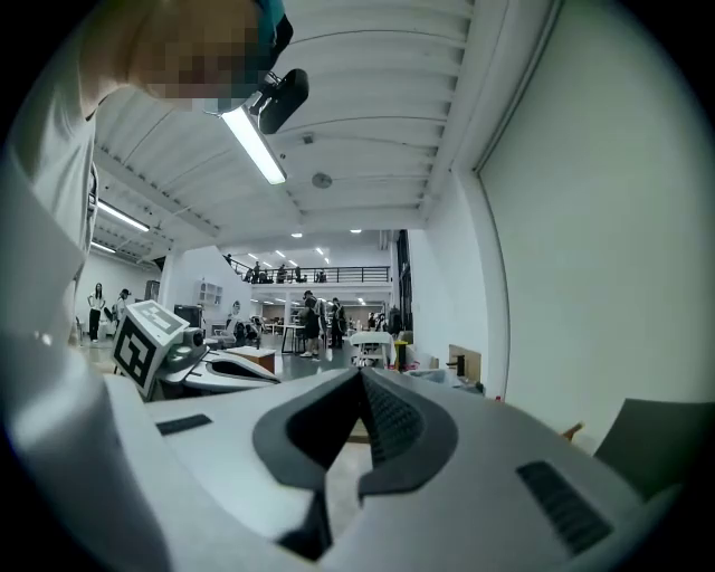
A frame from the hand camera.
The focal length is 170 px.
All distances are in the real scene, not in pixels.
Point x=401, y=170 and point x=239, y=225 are 3.01 metres apart.
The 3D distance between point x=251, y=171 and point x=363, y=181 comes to 1.47 metres.
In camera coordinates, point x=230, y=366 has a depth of 0.17 metres.
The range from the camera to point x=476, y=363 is 1.10 metres.
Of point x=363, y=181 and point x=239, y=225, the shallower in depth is point x=363, y=181.
